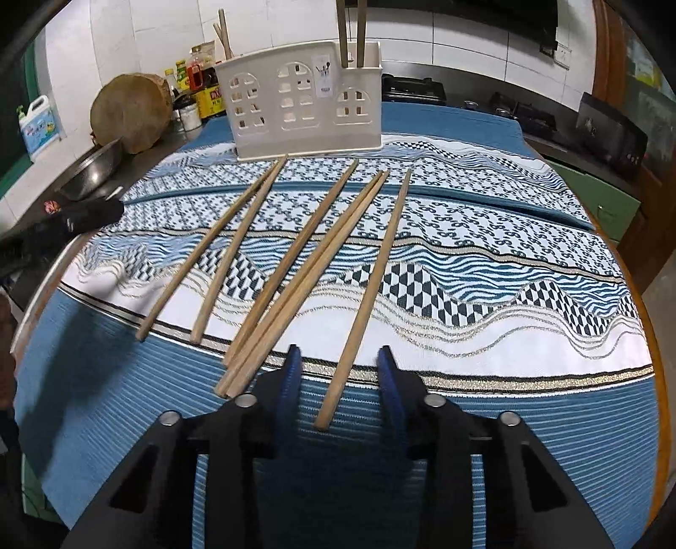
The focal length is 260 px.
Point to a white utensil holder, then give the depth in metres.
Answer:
[306,101], 0.237 metres

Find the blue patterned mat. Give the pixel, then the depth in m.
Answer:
[486, 270], 0.161 m

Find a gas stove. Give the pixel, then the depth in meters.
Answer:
(423,91), 0.607 meters

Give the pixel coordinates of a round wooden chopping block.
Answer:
[131,112]

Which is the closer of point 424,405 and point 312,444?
point 424,405

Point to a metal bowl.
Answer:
(91,169)

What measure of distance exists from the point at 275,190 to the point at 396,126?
0.241m

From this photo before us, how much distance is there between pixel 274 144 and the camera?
28.3 cm

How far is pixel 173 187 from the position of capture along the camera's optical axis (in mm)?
281

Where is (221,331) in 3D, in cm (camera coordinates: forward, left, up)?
(15.0, 7.2, -2.8)

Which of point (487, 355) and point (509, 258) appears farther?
point (509, 258)

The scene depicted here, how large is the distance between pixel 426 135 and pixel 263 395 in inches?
15.24

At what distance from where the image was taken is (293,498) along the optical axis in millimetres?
91

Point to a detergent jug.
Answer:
(38,125)

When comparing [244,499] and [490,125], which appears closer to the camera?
[244,499]

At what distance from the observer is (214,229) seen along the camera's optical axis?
0.697ft

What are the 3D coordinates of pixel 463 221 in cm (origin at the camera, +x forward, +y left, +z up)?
(19.5, -10.6, 5.6)

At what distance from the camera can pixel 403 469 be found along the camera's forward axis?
96 mm

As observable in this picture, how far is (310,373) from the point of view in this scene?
0.131 metres

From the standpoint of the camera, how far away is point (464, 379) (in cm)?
12.0

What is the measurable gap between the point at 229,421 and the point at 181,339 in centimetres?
10.8

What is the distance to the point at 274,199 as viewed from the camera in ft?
0.773

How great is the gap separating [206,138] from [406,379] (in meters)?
0.550
